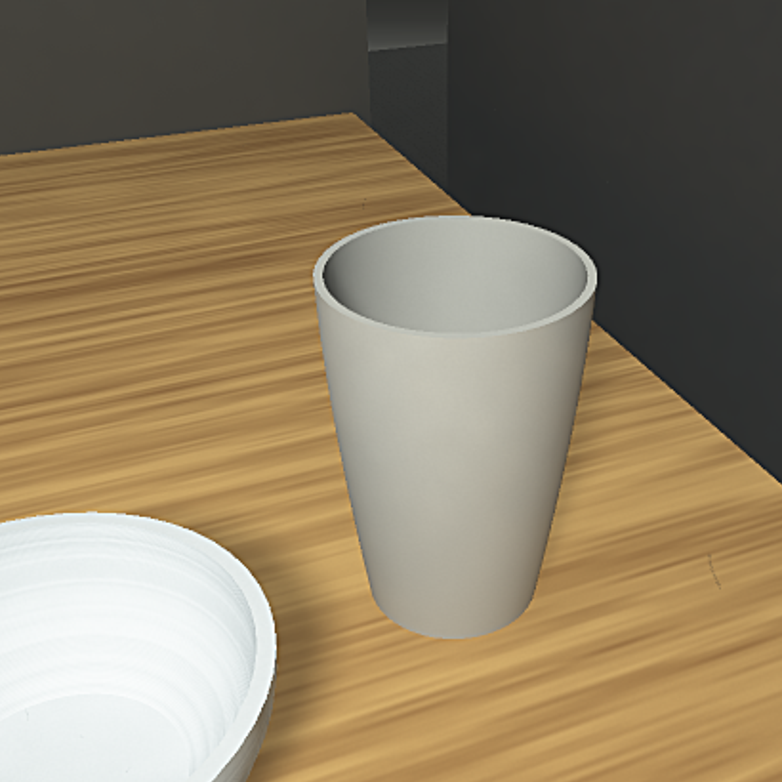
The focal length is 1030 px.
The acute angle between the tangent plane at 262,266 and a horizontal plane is 0 deg.
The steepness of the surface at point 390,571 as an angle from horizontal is 83 deg.
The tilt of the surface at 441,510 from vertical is 6 deg.
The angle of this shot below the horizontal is 32 deg.
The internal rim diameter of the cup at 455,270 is 0.062m.
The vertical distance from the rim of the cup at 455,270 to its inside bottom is 0.093m.
